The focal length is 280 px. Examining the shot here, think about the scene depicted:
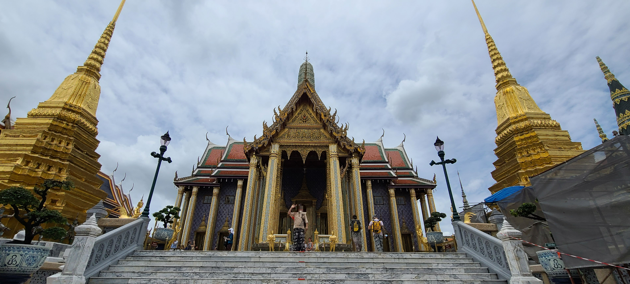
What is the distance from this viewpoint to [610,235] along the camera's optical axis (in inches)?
201

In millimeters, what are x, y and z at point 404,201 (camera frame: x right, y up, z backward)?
(5049, -3341, -16134)

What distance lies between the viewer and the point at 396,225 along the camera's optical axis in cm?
1460

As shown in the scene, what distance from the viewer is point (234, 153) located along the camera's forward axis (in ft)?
59.2

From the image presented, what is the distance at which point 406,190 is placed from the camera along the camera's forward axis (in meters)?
16.4

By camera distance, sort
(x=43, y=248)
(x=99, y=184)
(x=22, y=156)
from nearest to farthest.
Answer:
(x=43, y=248) < (x=22, y=156) < (x=99, y=184)

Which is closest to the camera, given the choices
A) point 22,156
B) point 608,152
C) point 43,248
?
point 43,248

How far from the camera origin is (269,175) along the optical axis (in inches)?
418

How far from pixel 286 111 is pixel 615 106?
1505 centimetres

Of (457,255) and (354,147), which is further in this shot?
(354,147)

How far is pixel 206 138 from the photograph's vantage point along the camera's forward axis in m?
19.7

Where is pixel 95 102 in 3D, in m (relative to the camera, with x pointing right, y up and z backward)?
(-11.65, 2.08, -14.85)

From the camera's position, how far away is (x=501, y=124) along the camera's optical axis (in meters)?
16.1

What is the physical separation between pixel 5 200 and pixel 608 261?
11.1 metres

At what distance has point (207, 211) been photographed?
50.3 feet

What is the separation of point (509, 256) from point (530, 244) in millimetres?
4004

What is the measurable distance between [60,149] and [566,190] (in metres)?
16.9

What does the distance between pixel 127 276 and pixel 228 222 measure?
10.1 metres

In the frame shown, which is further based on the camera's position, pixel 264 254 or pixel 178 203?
pixel 178 203

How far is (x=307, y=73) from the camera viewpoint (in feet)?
64.9

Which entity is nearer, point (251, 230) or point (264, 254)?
point (264, 254)

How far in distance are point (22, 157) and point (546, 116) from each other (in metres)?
23.6

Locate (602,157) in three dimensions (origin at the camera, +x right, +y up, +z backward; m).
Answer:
(5.73, -0.32, -5.79)
